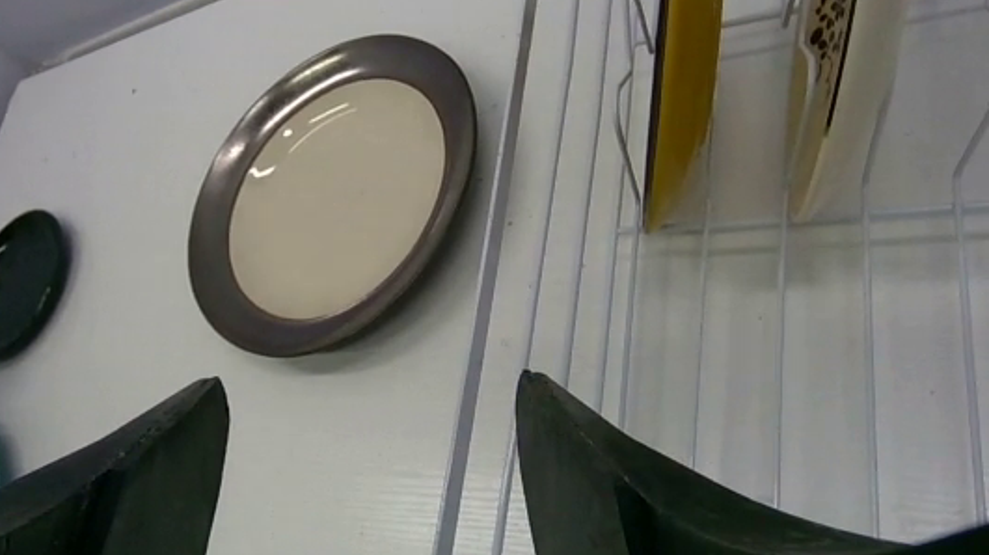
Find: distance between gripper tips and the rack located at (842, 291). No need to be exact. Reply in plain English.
Distance is 245mm.
